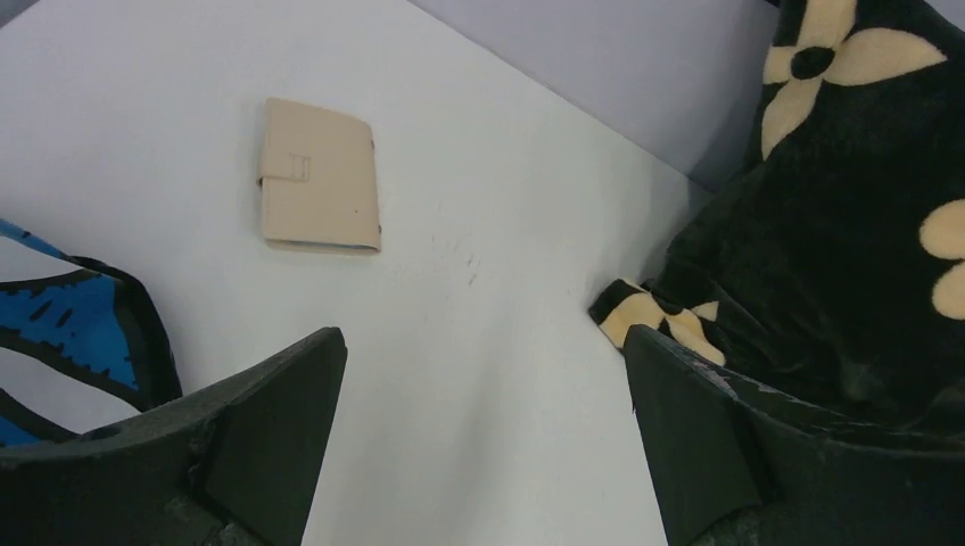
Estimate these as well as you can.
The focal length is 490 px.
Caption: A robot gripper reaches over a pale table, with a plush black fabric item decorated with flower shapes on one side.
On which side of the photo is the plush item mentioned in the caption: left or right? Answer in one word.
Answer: Right
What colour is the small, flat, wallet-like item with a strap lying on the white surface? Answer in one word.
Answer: Beige
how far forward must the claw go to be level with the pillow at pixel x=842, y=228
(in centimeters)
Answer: about 18.3 cm
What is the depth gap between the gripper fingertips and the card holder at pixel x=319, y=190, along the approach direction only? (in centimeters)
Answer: about 17.2 cm
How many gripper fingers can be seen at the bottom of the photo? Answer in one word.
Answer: Two
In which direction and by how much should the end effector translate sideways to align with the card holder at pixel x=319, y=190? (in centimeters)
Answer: left: 11.1 cm
